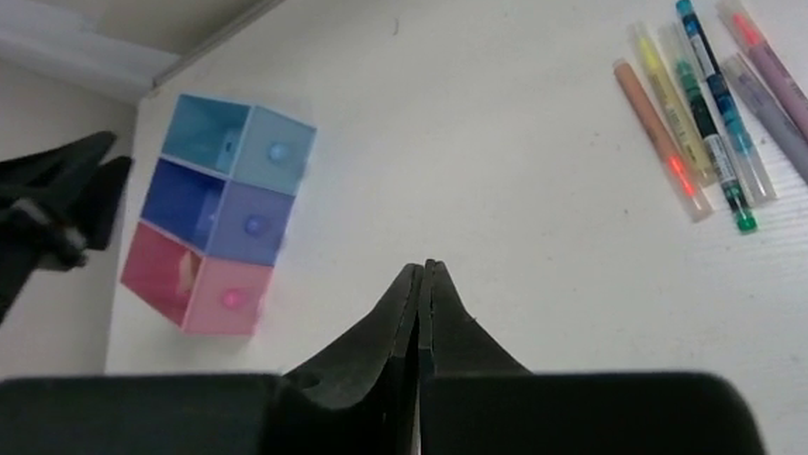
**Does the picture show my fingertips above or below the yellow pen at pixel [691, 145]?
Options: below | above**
below

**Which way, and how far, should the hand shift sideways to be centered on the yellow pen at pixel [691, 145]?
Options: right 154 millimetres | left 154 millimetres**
right 154 millimetres

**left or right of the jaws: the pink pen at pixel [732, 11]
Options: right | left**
right

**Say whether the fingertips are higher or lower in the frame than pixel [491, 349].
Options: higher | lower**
higher

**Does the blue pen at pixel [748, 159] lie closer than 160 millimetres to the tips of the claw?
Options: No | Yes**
No

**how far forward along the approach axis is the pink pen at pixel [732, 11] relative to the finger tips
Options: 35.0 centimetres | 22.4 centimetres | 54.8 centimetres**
22.4 centimetres

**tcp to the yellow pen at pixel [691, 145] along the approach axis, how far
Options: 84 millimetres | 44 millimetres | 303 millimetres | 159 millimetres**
159 millimetres

